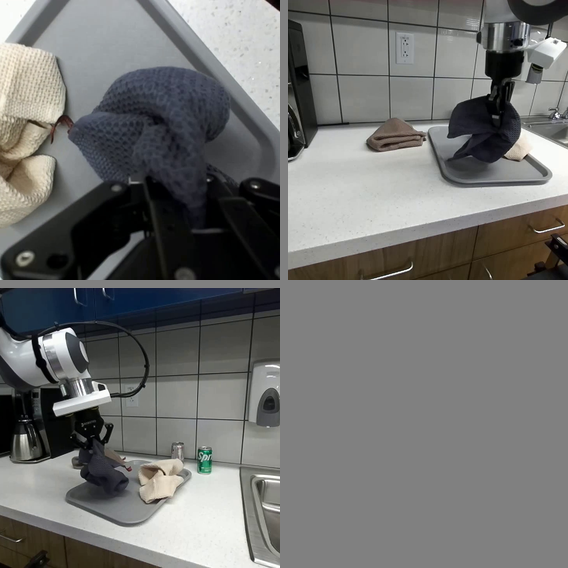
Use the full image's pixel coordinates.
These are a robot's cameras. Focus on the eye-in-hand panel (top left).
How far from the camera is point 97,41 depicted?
292 millimetres

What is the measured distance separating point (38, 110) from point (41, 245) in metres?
0.228

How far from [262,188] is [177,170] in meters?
0.034

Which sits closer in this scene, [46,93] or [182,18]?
[182,18]

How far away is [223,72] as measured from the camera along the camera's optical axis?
0.272 m

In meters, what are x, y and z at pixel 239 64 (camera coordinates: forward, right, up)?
(0.284, 0.095, 0.074)

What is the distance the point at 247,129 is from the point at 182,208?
220 millimetres

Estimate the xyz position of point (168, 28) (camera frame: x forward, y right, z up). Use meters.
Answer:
(0.271, 0.027, 0.106)

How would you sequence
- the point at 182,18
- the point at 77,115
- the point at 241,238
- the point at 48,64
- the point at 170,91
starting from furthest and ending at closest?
the point at 77,115, the point at 48,64, the point at 182,18, the point at 170,91, the point at 241,238

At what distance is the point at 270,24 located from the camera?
0.885 ft

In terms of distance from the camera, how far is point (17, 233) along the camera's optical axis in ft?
1.286

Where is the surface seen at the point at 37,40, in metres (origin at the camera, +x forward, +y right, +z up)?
(0.298, -0.111, 0.107)

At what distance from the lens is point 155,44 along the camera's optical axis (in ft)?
0.938

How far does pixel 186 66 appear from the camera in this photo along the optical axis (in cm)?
29.0

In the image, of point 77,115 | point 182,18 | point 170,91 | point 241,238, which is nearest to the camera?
point 241,238

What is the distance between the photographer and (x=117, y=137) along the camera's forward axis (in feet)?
0.532

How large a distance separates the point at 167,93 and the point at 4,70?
0.663 feet

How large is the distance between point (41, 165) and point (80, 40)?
0.150 m

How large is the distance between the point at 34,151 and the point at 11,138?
0.127ft

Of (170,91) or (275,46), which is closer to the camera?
(170,91)

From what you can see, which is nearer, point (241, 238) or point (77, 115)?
point (241, 238)

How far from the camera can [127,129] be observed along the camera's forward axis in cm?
15.7

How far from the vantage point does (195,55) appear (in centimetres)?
27.3
